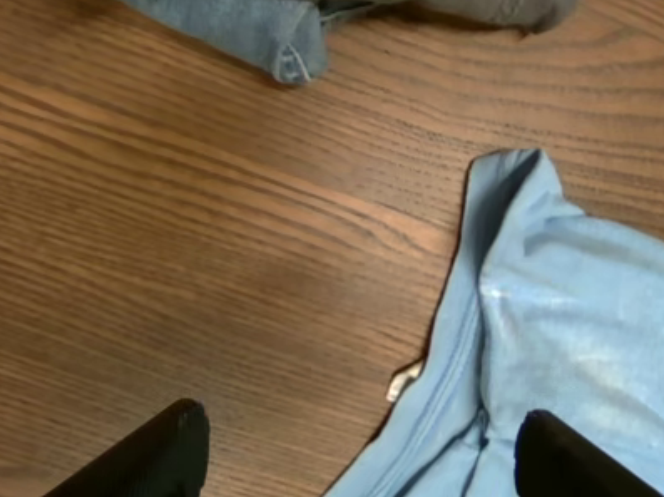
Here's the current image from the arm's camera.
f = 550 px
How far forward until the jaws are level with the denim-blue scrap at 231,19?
0.15 m.
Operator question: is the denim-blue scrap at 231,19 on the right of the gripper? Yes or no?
No.
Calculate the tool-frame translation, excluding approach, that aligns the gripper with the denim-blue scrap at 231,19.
Left by 0.05 m, up by 0.06 m.
